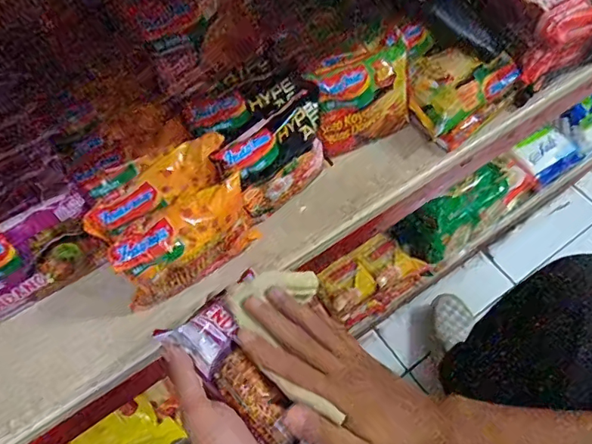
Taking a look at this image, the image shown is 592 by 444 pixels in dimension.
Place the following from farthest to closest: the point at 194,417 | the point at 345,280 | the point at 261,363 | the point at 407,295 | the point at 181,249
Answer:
1. the point at 407,295
2. the point at 345,280
3. the point at 181,249
4. the point at 261,363
5. the point at 194,417

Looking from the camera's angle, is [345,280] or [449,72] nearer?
[449,72]

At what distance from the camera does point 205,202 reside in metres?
0.45

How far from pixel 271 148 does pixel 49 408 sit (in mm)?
306

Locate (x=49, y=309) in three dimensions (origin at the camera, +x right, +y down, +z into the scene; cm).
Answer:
(-24.4, 8.7, 50.3)

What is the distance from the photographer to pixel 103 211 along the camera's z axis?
0.45m

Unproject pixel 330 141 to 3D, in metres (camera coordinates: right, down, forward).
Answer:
(0.040, -0.091, 0.561)

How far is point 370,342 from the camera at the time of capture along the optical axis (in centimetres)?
96.0

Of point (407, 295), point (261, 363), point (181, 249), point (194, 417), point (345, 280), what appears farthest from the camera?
point (407, 295)

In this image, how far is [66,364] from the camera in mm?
468

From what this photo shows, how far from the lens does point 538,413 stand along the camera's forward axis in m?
0.37

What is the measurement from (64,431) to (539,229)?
3.380ft

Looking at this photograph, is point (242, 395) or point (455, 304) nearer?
point (242, 395)

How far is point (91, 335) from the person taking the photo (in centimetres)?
49.1

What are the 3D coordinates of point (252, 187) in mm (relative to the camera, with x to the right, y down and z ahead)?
(-43, -34, 496)

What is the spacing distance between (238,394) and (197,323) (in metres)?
0.06

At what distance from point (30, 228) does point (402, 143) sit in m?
0.40

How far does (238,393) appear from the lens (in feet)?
1.20

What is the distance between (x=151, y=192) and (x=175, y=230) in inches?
2.01

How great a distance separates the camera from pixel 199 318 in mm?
382

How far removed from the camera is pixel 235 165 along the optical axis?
470 millimetres

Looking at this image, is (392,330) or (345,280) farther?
(392,330)

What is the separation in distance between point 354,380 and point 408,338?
0.62m
